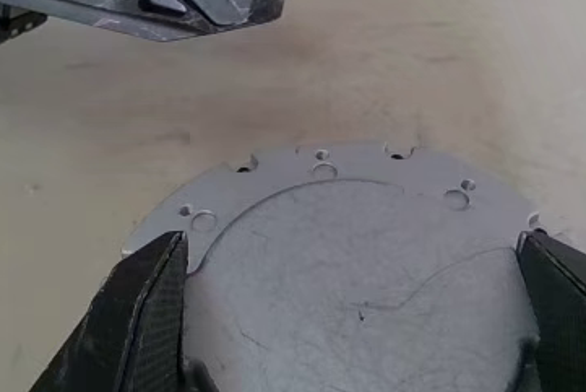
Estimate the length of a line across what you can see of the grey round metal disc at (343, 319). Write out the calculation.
True size ≈ 5.2 cm
Endpoints: (185, 319), (531, 319)
Size in pixels = 531 − 185 = 346 px
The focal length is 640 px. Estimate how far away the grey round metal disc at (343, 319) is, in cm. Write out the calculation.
Depth = focal length × true size ÷ size in pixels = 640 × 5.2 ÷ 346 = 9.6 cm
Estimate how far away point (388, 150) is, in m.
0.121
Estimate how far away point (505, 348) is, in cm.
9.2
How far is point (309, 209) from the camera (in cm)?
11.0
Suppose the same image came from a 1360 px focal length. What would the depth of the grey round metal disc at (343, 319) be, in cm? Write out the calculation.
Depth = focal length × true size ÷ size in pixels = 1360 × 5.2 ÷ 346 = 20.4 cm
